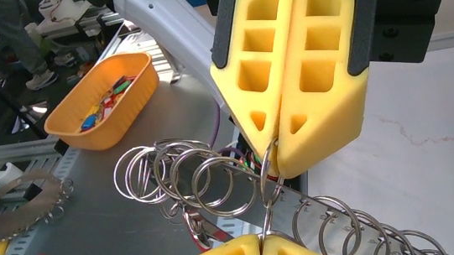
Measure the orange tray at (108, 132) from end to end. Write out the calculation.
Real size: about 24.5 cm
Edges: (70, 144), (148, 54)
Apparent size = sqrt((148 - 70)^2 + (144 - 54)^2) = 119 px
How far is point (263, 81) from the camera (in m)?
0.110
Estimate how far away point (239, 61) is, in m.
0.107
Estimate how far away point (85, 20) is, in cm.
110.8
